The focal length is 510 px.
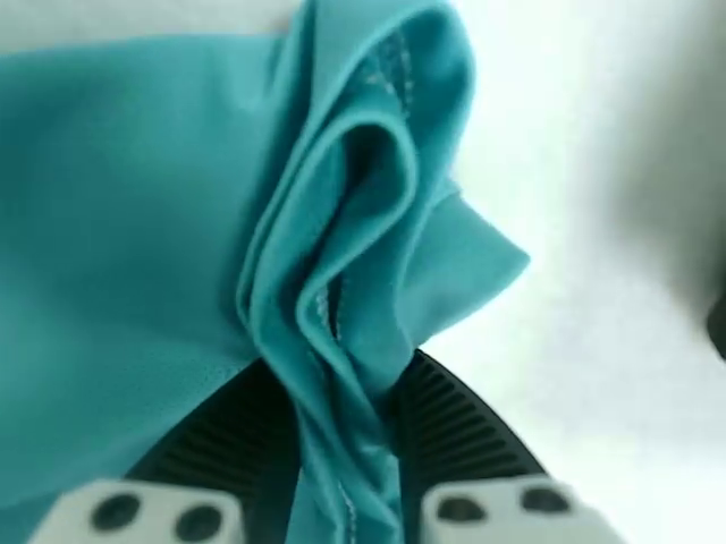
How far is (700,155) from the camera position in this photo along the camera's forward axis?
83 mm

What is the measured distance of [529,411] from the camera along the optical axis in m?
0.123

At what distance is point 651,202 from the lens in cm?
8.8

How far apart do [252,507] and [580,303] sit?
2.79 inches

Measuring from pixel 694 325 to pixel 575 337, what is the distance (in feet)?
0.076

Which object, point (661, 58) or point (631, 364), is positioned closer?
point (661, 58)

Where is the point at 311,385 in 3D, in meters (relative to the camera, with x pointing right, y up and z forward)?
(-0.013, -0.023, 0.105)

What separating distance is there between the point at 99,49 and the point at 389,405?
8.3 centimetres

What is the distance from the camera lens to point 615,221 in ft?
0.299

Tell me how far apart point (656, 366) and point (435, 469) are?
5.8 cm

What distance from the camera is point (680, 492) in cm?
14.0

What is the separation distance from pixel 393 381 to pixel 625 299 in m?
0.050

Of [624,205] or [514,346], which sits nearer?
[624,205]

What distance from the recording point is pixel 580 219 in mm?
91

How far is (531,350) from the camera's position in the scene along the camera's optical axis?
0.364 ft

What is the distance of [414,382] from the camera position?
0.350 ft

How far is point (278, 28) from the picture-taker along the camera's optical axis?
0.074 m

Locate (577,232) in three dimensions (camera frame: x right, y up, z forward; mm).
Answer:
(37, 7, 93)

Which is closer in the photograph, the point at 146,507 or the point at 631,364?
the point at 146,507

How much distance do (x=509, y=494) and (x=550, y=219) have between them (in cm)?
4.7

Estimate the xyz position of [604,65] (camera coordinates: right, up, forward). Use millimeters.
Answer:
(34, 31, 76)
